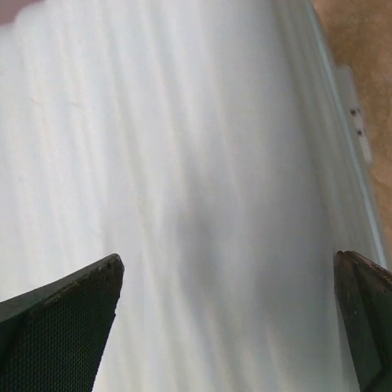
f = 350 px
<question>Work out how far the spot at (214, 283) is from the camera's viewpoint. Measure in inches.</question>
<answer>6.6 in</answer>
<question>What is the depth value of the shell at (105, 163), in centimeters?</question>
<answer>21.2 cm</answer>
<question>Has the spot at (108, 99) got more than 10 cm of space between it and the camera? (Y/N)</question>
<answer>Y</answer>
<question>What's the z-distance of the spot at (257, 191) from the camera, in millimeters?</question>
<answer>159 mm</answer>
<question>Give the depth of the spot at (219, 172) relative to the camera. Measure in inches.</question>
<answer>6.6 in</answer>
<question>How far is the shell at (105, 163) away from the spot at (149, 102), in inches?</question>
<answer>1.8 in</answer>
